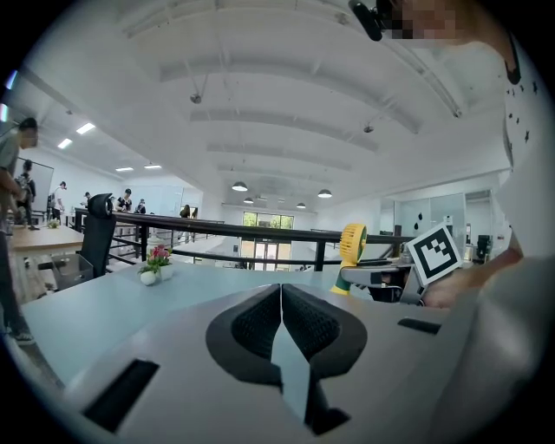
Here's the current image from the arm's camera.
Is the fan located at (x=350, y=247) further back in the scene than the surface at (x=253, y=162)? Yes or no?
No
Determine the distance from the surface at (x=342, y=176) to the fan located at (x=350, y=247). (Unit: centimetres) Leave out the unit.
532.8
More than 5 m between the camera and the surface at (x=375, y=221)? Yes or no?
No
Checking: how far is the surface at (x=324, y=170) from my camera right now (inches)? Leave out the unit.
176.6
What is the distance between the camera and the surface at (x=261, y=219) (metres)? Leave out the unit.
5.758
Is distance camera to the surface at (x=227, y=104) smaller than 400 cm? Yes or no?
Yes
